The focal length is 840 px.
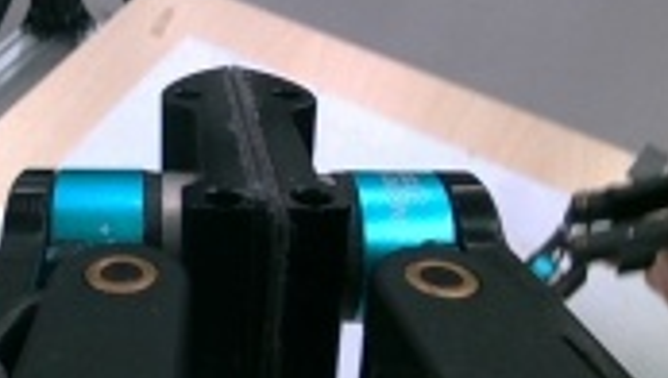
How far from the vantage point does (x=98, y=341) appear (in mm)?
63

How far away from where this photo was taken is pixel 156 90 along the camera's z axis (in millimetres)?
654

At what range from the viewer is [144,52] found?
0.701 metres

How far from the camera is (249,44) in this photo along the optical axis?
2.430 feet

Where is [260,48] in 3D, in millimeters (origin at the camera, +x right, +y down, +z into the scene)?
(-66, -125, 741)

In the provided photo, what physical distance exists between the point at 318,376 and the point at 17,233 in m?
0.035

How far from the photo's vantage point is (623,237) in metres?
0.459

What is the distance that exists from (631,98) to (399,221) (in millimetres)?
1946

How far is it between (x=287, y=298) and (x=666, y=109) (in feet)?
6.459

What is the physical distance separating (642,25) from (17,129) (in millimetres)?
1841

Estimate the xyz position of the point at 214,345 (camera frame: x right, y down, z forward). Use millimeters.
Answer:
(-13, 16, 88)

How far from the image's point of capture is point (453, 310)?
0.073 metres

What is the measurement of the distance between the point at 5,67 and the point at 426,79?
1.039m

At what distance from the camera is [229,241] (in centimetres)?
8.5

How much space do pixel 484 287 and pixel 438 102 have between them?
2.211 ft

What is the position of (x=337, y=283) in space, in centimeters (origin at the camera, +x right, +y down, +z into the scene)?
(0.0, 0.9, 8.8)

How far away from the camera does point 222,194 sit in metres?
0.087

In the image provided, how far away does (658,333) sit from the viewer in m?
0.609
